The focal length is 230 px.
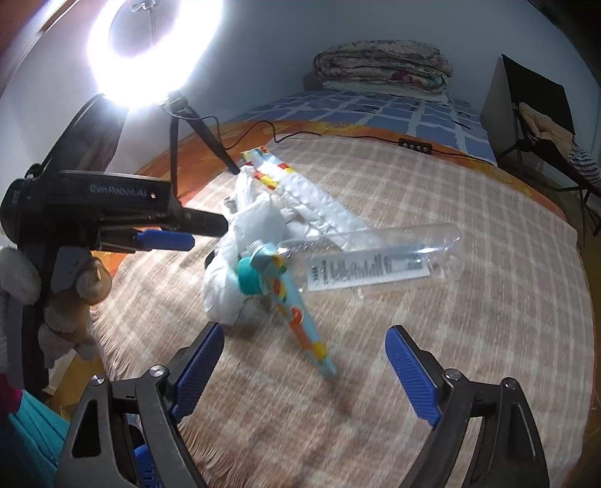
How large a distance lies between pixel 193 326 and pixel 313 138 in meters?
0.397

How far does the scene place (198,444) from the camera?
12.9 centimetres

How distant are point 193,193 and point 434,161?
434 mm

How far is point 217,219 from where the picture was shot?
0.168 m

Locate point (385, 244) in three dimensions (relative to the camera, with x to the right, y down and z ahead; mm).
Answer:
(83, -16, 221)

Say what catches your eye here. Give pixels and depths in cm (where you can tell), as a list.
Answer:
- clear plastic bottle [379,255]
- colourful pouch [296,311]: 14.2 cm
- tripod [176,124]: 30.4 cm

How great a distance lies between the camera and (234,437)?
13.3 cm

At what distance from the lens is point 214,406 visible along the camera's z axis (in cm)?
15.0

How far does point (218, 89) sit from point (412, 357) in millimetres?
1075

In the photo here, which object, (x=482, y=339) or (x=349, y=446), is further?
(x=482, y=339)

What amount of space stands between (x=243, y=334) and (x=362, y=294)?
10.9 cm

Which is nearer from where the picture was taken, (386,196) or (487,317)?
(487,317)

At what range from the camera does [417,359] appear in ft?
0.250

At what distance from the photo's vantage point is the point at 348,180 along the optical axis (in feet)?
1.030

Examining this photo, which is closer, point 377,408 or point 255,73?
point 377,408

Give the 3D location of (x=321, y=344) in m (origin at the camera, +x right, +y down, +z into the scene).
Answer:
(0.012, 0.051, 0.135)

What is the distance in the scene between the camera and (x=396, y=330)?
98 mm

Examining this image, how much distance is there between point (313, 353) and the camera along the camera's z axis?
0.141 metres
